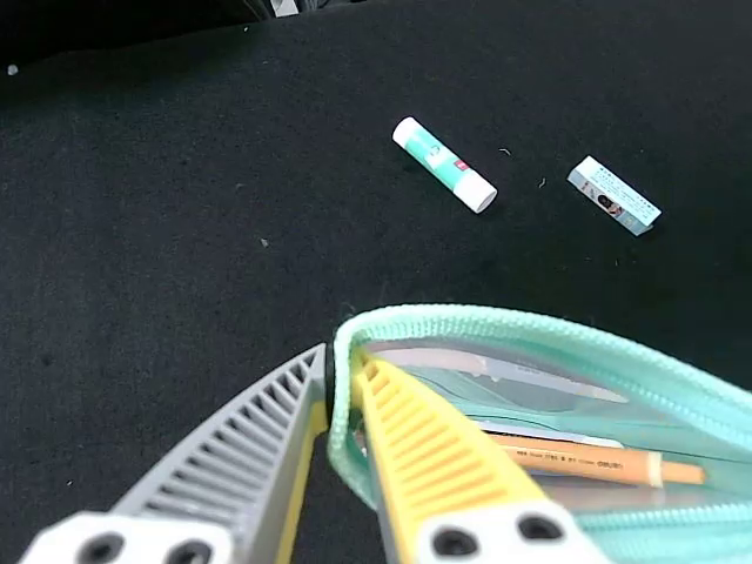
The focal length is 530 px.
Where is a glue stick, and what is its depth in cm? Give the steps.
Pixel: (443, 165)
Edges: (398, 123), (489, 204)
Size in pixels = √((489 - 398)² + (204 - 123)²) = 122 px
Real size ≈ 6.9 cm
Depth = focal length × real size / size in pixels = 530 × 6.9 / 122 = 30.0 cm
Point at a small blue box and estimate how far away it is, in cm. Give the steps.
Pixel: (613, 195)
Edges: (576, 166), (651, 226)
Size in pixels = √((651 - 576)² + (226 - 166)²) = 96 px
Real size ≈ 5.1 cm
Depth = focal length × real size / size in pixels = 530 × 5.1 / 96 = 28.2 cm
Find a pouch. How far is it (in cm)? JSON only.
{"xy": [529, 335], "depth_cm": 13.7}
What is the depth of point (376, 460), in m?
0.100
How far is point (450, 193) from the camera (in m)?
0.300
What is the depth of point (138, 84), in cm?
31.3
